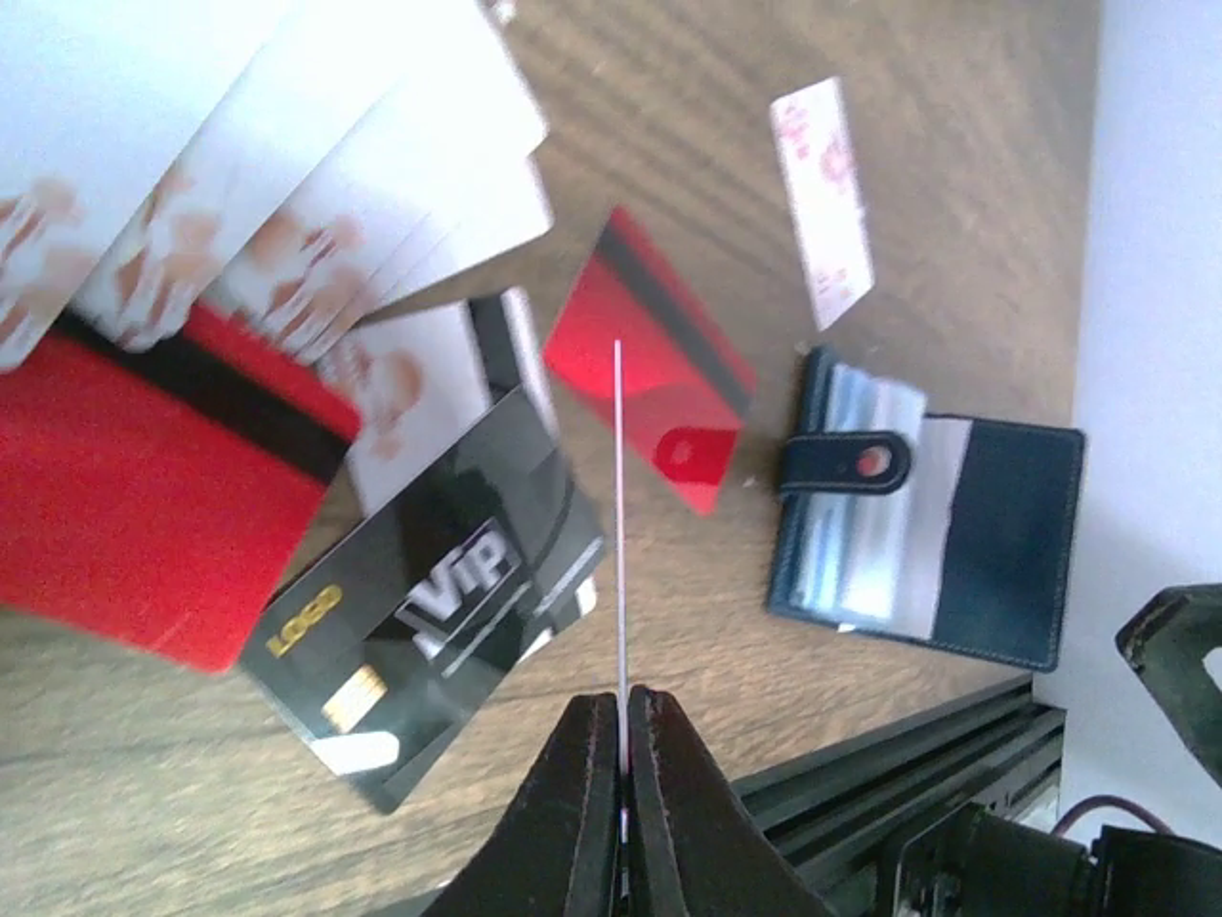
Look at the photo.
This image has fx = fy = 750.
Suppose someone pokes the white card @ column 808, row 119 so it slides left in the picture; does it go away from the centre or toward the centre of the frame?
toward the centre
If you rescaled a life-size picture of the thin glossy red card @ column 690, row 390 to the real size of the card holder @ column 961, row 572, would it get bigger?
yes
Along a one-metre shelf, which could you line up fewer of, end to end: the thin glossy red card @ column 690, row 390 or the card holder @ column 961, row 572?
the card holder
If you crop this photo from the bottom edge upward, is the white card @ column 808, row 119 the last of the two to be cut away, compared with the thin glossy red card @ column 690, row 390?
yes
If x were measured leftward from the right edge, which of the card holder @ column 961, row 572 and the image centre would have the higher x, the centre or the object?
the centre
